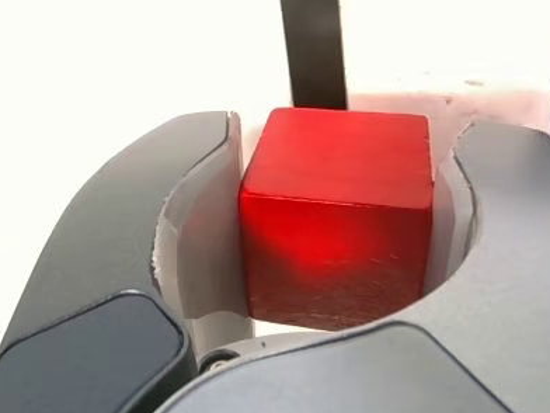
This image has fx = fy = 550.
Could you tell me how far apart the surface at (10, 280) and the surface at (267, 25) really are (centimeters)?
They're about 17.9 cm apart.

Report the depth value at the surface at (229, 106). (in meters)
About 0.184 m from the camera.

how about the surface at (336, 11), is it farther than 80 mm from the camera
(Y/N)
Y.

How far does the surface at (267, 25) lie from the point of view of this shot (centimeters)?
Roughly 16.6 cm from the viewpoint.

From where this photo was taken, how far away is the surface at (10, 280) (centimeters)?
That's 25.7 cm.

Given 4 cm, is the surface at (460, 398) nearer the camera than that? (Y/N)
N.

